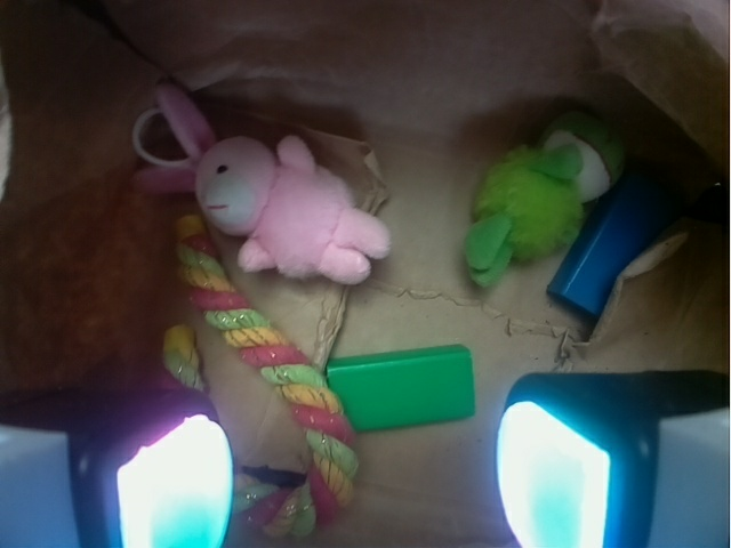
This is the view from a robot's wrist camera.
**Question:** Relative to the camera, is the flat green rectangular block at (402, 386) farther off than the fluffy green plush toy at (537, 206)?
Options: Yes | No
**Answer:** Yes

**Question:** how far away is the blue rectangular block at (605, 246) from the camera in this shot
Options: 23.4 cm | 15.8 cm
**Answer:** 15.8 cm

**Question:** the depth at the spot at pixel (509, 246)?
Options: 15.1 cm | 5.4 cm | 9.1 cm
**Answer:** 15.1 cm

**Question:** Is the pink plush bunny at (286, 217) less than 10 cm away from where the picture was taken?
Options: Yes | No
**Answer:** No

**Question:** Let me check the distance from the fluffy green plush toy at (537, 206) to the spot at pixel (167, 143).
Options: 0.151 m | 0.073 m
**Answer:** 0.151 m

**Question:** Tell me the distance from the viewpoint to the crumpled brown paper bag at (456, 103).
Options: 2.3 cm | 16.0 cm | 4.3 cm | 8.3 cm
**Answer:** 16.0 cm

